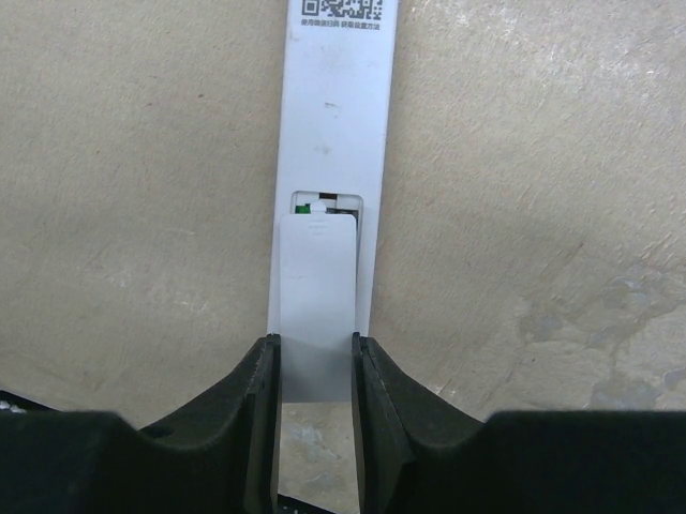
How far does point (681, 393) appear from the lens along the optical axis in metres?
0.182

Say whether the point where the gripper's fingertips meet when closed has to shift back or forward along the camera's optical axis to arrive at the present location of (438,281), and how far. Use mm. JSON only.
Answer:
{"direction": "forward", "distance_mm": 31}

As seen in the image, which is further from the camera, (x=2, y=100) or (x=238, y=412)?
(x=2, y=100)

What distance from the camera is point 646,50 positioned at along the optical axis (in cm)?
16.7

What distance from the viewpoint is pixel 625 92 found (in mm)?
169

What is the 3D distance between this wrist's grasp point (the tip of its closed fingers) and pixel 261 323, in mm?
43

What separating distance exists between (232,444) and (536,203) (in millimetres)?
146

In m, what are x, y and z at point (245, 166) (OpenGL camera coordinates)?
(-0.037, 0.034, -0.175)

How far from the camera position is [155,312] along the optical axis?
0.183 m

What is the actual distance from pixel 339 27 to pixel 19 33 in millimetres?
124

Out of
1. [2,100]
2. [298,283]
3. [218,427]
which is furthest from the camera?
[2,100]

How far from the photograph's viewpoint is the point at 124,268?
0.181m

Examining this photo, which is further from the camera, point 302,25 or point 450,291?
point 450,291

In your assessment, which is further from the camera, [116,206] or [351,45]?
[116,206]

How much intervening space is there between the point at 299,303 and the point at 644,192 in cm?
13.2

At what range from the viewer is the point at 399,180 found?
175 millimetres

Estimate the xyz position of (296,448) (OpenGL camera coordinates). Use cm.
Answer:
(-1.9, -7.8, -18.9)

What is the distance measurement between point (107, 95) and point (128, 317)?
8.6 centimetres

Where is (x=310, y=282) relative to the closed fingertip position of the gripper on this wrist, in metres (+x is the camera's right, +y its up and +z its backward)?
(-0.003, 0.020, 0.003)

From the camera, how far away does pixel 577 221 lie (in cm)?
17.5

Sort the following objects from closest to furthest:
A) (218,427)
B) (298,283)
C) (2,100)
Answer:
(218,427) < (298,283) < (2,100)

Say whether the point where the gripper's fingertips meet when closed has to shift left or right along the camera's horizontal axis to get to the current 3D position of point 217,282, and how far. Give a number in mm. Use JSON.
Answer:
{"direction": "left", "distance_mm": 42}

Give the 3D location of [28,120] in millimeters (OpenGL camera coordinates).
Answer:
(-122, 53, -175)

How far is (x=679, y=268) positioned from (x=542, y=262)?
50 mm

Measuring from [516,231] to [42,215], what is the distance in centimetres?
18.4

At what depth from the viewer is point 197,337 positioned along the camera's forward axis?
0.184 metres

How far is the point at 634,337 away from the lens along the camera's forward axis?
0.180 meters
